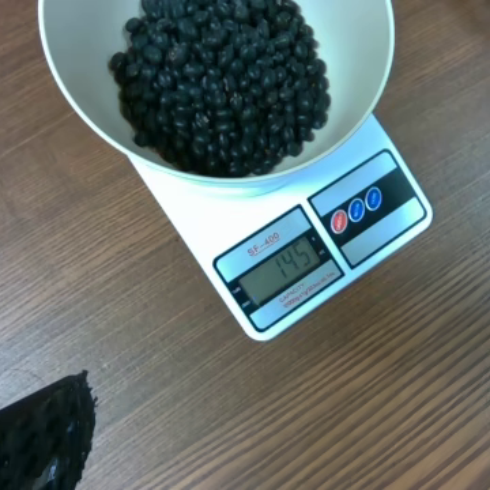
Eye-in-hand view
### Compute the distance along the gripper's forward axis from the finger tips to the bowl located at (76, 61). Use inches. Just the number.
6.5

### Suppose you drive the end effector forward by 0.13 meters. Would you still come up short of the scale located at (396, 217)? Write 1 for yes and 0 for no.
1

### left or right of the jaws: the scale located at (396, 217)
right

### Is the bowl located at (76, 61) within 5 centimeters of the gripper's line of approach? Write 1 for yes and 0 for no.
0

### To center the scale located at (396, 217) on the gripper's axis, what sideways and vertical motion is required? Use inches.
right: 2.3 / down: 1.7

